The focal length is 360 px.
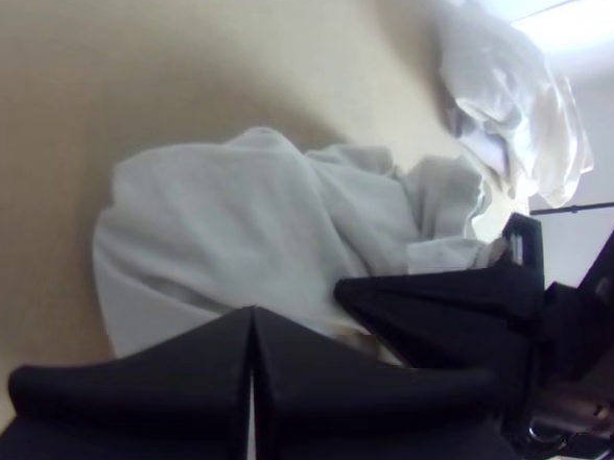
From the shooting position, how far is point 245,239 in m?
0.135

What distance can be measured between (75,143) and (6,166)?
1.61 inches

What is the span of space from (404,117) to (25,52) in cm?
32.7

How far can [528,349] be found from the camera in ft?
0.419

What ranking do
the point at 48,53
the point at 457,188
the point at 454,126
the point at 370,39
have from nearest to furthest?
the point at 48,53
the point at 457,188
the point at 370,39
the point at 454,126

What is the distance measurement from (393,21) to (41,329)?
43.4 cm

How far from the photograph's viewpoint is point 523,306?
0.457 feet

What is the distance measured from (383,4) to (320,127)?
0.705ft

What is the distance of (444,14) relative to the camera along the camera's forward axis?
1.332ft

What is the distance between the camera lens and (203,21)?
0.691ft

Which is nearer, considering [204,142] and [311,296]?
[311,296]

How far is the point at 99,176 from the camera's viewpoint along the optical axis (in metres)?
0.168

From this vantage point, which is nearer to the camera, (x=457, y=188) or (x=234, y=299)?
(x=234, y=299)

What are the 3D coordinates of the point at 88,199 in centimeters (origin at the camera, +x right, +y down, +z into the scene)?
(-11.4, -1.6, 16.4)

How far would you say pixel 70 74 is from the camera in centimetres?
15.6

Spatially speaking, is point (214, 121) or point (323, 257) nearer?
point (323, 257)

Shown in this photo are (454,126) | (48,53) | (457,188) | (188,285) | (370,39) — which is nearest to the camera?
(188,285)

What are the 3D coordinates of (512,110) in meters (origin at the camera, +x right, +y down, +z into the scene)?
(0.244, -0.135, 0.355)

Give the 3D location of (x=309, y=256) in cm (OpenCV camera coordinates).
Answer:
(0.1, 1.1, 15.8)

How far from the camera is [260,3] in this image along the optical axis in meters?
0.243

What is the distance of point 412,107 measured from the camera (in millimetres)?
356

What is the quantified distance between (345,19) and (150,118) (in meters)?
0.222

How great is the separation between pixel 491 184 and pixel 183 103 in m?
0.442
